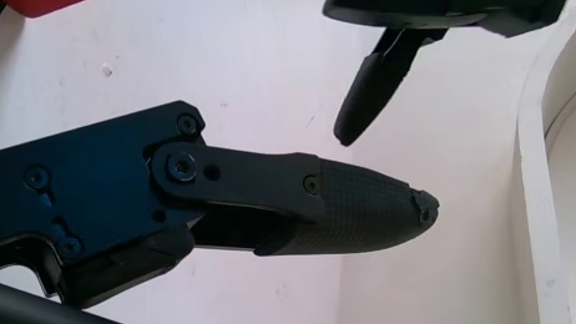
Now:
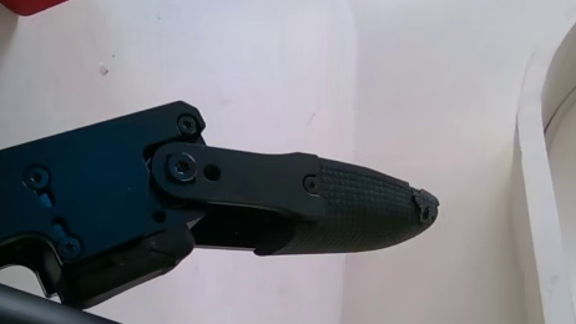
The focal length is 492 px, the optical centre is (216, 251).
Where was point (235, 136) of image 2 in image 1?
[235, 137]
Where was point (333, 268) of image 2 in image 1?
[331, 270]
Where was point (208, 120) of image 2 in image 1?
[208, 120]
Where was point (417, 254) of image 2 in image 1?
[415, 257]
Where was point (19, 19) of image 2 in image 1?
[26, 21]
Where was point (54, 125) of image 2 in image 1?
[57, 125]
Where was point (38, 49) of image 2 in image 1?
[42, 50]
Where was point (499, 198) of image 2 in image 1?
[498, 203]
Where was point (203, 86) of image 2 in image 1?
[205, 88]
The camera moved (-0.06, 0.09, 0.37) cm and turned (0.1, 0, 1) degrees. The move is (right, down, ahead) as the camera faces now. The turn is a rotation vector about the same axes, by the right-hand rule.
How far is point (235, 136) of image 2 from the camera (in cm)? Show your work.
Same point in image 1: (235, 137)
Lens distortion: small
Without the rotation = (235, 137) rotated by (-0.1, 0, -1) degrees = (233, 138)
Disparity in x = 233 − 235 = -2 px, too small to triangulate
Estimated depth ≈ 34.6 cm
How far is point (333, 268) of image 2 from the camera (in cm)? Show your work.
Same point in image 1: (331, 270)
Lens distortion: small
Without the rotation = (331, 270) rotated by (-0.1, 0, -1) degrees = (331, 269)
Disparity in x = 331 − 333 = -2 px, too small to triangulate
Estimated depth ≈ 51.3 cm
